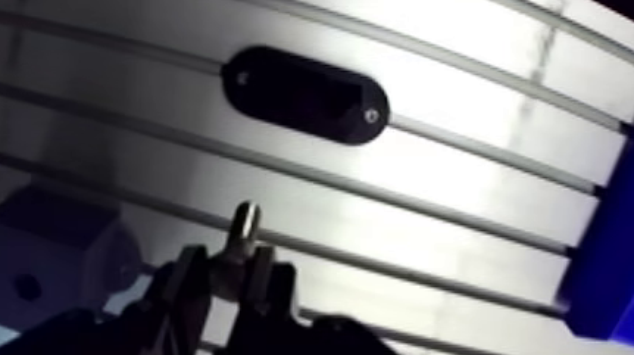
The spot at pixel (456, 112) — depth? Use centimetres. Format: JSON -> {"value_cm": 35.6}
From the camera, how far is the spot at pixel (561, 28)? Use centimetres. Format: JSON -> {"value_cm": 34.9}
Compute the depth of the spot at pixel (356, 130) in camera coordinates. Use centimetres. Format: JSON -> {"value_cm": 34.5}
the depth at the spot at pixel (294, 146)? Use centimetres. Format: JSON -> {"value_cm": 36.2}
